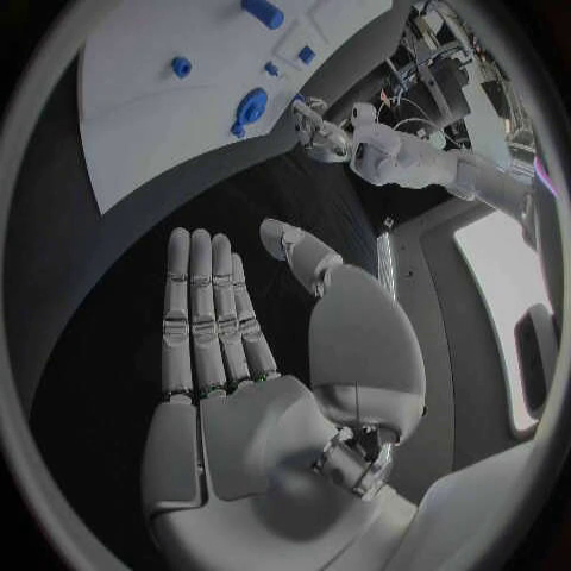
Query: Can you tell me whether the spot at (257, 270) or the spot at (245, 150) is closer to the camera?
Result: the spot at (245, 150)
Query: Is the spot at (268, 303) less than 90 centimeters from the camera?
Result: yes
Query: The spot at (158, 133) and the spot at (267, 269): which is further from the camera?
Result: the spot at (267, 269)
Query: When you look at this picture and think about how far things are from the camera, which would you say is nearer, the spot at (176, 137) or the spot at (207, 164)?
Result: the spot at (176, 137)
